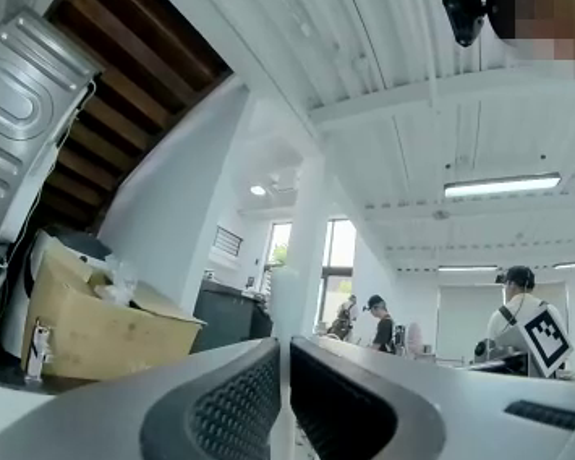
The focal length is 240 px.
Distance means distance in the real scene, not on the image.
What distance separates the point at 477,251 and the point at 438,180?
9.075 feet

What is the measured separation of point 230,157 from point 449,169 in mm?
2259

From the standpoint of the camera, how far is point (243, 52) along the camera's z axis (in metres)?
1.36

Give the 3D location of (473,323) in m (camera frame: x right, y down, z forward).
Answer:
(4.103, 2.065, 4.533)

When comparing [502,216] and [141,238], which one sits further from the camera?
[502,216]

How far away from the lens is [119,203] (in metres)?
2.15

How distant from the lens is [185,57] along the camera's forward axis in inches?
56.39

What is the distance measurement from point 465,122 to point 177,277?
98.64 inches

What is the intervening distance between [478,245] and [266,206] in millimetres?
3845

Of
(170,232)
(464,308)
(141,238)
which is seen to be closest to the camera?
(170,232)

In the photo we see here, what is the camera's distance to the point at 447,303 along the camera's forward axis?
497.0 centimetres

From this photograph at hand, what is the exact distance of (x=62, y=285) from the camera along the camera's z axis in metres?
0.56

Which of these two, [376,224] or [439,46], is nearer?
[439,46]

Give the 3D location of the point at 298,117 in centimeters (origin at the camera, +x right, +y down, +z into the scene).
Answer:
(9.4, -88.6, 181.9)

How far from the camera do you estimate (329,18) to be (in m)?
1.28

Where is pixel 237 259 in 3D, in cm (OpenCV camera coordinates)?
(-82.3, 49.6, 395.9)

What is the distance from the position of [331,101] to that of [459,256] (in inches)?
157.14

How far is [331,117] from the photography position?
1.90 metres

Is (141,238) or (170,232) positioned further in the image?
(141,238)

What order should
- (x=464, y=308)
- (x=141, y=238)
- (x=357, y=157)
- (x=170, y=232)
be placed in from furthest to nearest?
(x=464, y=308), (x=357, y=157), (x=141, y=238), (x=170, y=232)

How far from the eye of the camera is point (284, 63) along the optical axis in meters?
1.57

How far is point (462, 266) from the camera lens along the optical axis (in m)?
4.09

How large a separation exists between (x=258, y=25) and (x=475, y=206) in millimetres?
3175
